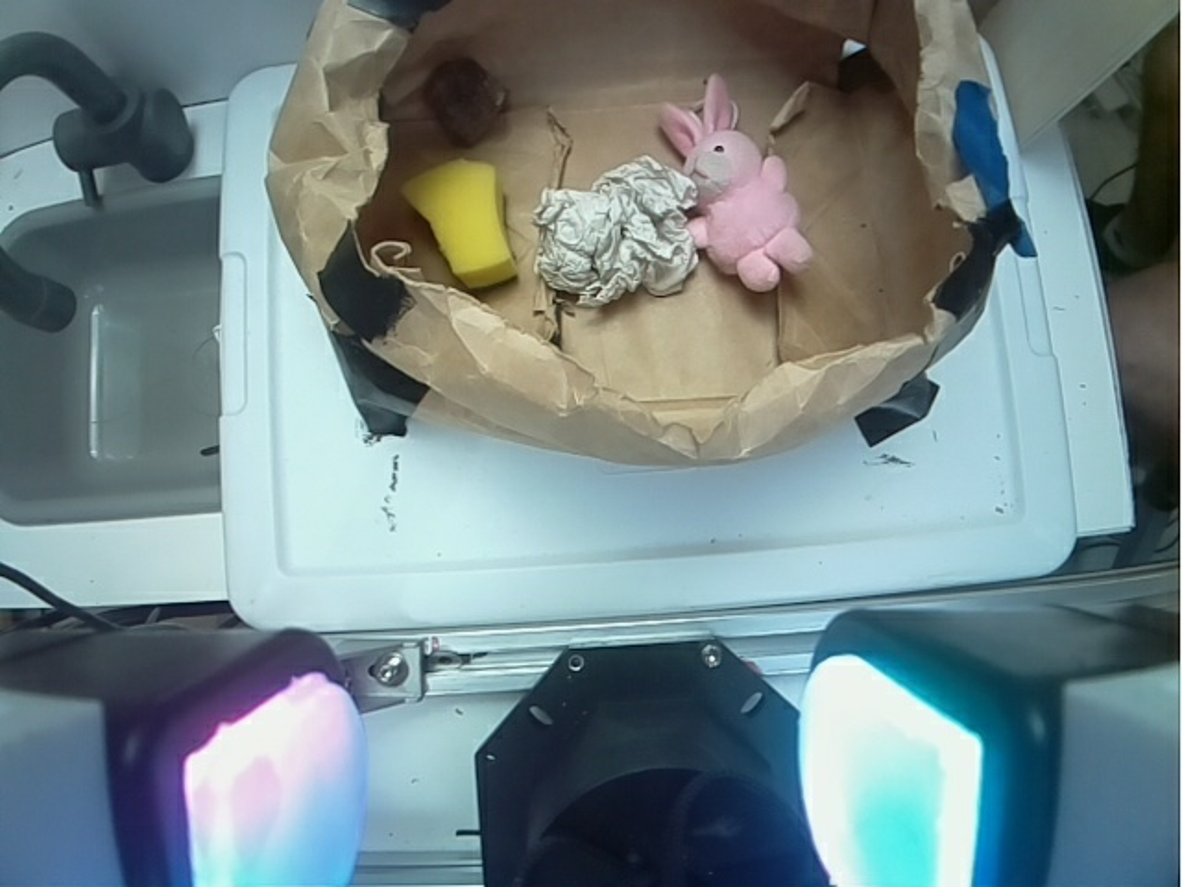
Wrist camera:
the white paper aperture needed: 0.066 m.
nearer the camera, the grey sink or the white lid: The white lid.
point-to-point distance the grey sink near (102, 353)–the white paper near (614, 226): 0.295 m.
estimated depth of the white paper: 0.250 m.
